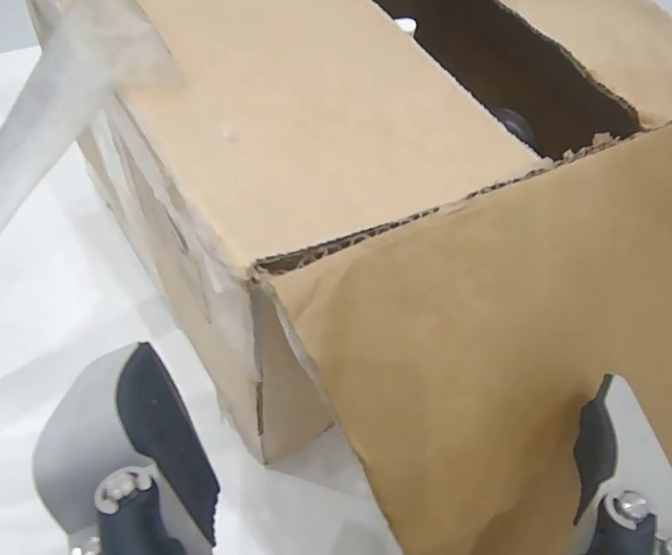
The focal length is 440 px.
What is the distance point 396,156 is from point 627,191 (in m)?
0.08

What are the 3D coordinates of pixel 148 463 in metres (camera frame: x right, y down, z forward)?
(-0.038, 0.037, 0.086)

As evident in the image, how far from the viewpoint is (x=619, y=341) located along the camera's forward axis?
13.0 centimetres

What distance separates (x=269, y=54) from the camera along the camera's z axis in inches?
6.07

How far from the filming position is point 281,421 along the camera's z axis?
0.585 feet

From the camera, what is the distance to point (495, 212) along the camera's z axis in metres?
0.12

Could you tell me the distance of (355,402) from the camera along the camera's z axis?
96 mm

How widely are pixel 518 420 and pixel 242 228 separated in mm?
86

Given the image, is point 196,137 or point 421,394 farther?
point 196,137

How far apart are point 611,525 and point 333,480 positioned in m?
0.17

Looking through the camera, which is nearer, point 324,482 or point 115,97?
point 115,97

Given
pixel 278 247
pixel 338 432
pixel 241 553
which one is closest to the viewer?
pixel 278 247

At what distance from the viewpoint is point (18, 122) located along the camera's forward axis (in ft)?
0.45

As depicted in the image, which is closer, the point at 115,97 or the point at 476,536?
the point at 476,536

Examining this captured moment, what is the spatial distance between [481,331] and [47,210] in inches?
12.02

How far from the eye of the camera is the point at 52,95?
133 millimetres

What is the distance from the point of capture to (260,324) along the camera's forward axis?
0.11 meters

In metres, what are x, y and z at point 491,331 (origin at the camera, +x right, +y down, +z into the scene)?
(0.041, 0.014, 0.113)

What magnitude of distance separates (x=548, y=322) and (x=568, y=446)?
1.44 inches

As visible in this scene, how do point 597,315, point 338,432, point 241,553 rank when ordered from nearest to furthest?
point 597,315 < point 241,553 < point 338,432

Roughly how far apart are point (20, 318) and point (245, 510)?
0.558 ft

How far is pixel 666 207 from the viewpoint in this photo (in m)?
0.15

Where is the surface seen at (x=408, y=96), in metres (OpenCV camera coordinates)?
(0.025, -0.060, 0.156)
